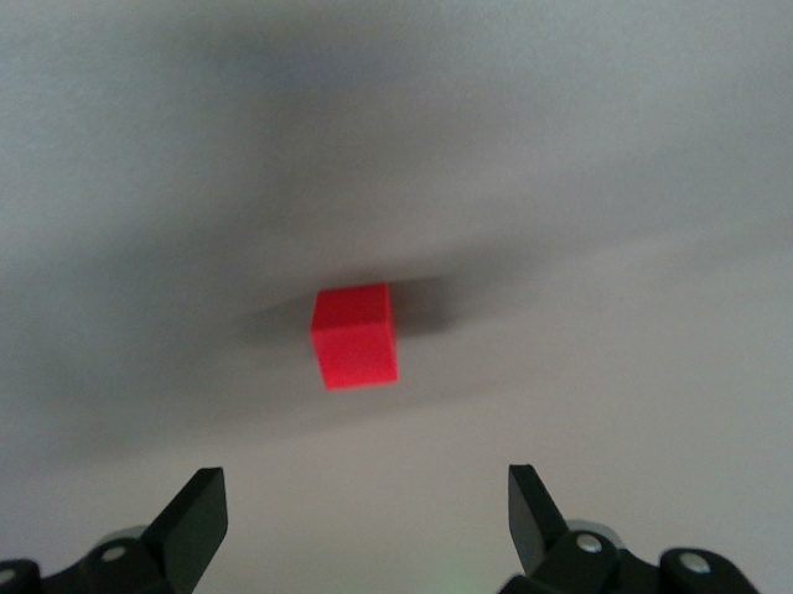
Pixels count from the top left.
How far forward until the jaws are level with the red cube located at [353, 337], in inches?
2.0

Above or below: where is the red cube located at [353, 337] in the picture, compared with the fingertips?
above

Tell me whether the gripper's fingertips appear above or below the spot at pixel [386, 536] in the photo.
above

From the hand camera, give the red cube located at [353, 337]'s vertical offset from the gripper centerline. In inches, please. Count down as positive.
-1.5

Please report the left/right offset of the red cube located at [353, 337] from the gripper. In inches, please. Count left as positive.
0.3

